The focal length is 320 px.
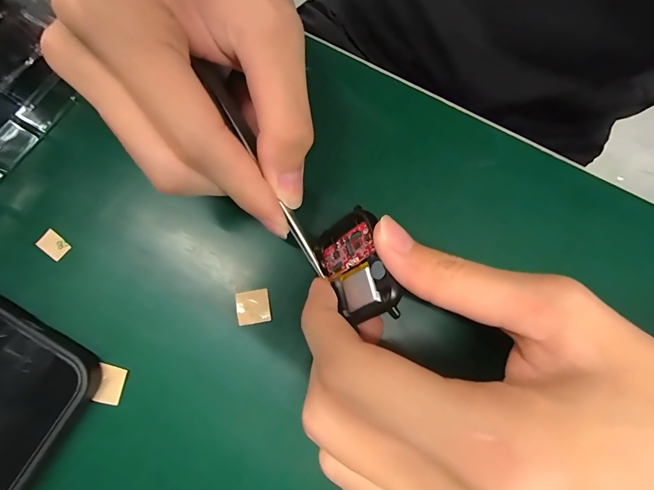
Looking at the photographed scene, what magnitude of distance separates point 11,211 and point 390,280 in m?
0.21

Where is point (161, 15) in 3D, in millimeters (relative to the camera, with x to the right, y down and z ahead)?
(-52, -72, 99)

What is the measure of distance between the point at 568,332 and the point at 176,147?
13.9 centimetres

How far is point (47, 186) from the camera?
0.603 ft

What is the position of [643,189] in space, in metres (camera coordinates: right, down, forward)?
(0.967, -0.170, 0.969)

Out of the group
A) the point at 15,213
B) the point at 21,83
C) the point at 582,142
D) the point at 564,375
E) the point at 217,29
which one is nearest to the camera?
the point at 564,375

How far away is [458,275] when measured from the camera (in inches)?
4.29

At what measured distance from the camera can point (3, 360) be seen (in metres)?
0.24

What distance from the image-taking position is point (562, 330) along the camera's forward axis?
9.6 centimetres

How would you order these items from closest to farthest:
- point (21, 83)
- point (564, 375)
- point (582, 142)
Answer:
point (564, 375) < point (21, 83) < point (582, 142)

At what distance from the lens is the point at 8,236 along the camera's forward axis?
0.18 m

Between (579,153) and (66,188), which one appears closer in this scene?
(66,188)

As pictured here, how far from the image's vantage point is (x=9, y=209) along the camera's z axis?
0.17 metres

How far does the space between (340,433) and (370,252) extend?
6.5 cm

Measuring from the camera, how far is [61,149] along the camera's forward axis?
18.0 centimetres

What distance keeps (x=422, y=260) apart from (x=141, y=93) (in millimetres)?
112

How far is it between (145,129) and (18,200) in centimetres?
12.1

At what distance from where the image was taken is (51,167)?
0.18 metres

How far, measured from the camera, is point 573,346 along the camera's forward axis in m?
0.09

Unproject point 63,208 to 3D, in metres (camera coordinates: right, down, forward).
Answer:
(-0.164, -0.023, 0.197)

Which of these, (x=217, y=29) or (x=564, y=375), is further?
(x=217, y=29)

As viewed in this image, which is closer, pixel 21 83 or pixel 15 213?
pixel 21 83

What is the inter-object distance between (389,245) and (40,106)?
18.9 centimetres
